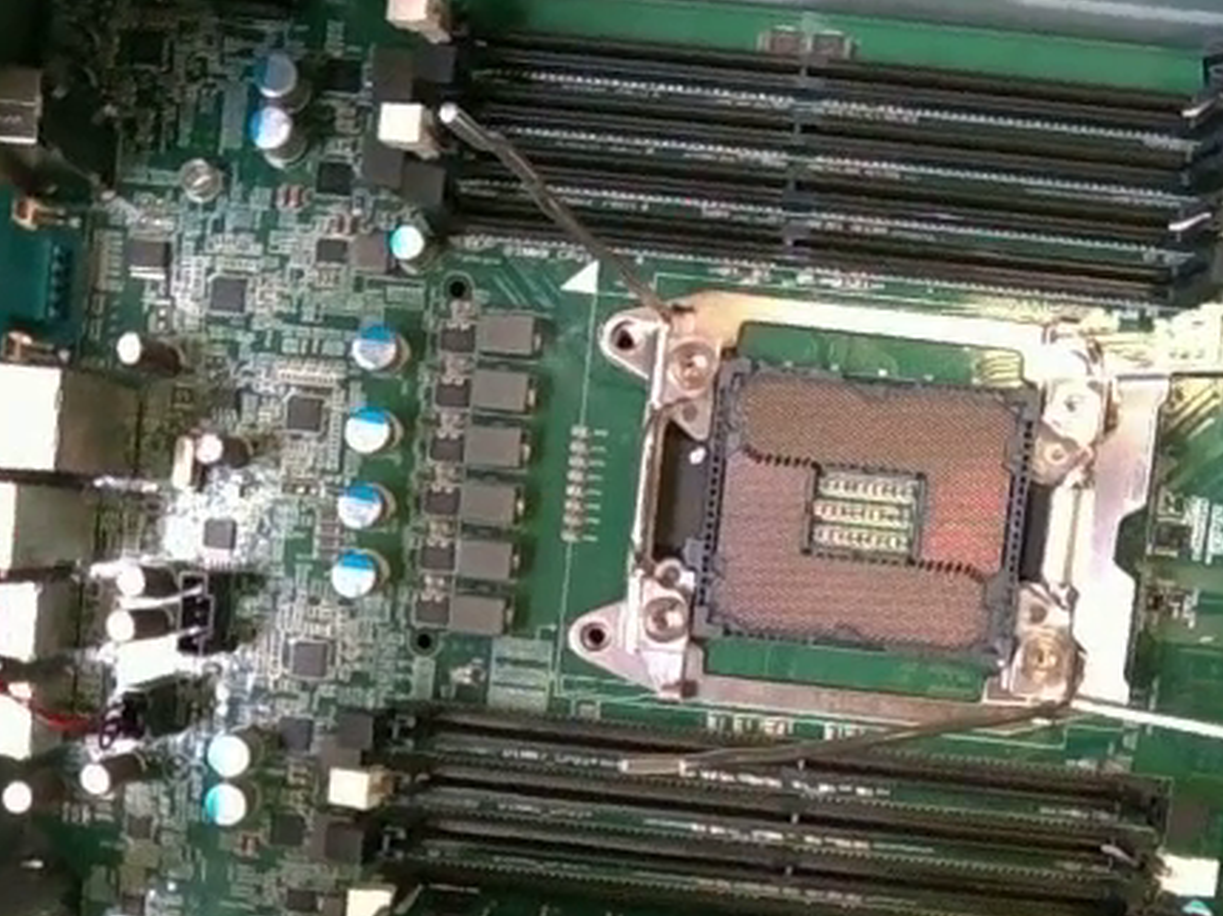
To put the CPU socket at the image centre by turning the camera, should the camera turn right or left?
right
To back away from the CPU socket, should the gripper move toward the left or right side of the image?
left
